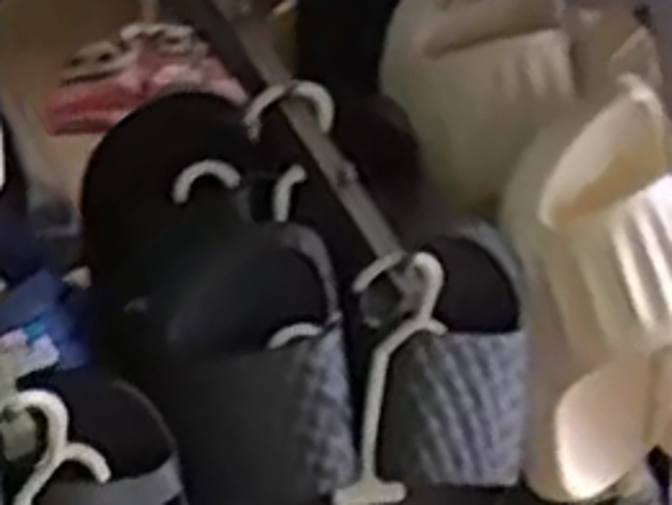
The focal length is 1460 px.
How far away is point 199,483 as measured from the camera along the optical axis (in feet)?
2.76

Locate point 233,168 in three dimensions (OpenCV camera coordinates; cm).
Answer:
(-6.0, -4.9, 85.3)

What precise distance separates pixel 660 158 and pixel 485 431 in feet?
0.63

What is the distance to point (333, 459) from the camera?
79.5 cm

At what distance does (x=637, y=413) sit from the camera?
0.98 metres

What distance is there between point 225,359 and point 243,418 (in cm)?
4.2

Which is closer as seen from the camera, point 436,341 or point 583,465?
point 436,341

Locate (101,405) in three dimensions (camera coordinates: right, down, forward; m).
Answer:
(-0.124, 0.081, 0.769)

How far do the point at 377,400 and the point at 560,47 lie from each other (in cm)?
28.2

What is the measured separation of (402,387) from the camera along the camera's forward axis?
2.621ft

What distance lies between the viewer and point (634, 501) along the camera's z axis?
1239 mm

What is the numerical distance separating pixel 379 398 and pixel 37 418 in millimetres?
220

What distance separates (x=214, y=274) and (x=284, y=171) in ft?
0.26

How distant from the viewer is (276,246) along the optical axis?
2.597 feet

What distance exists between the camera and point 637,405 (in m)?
0.98

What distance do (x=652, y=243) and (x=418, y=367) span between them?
166 mm

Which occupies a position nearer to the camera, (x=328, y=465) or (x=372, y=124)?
(x=328, y=465)

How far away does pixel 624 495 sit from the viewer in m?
1.23

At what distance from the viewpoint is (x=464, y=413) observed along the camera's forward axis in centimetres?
81.4

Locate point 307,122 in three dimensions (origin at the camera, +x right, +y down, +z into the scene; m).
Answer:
(-0.015, -0.069, 0.782)

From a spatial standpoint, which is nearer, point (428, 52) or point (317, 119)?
point (317, 119)
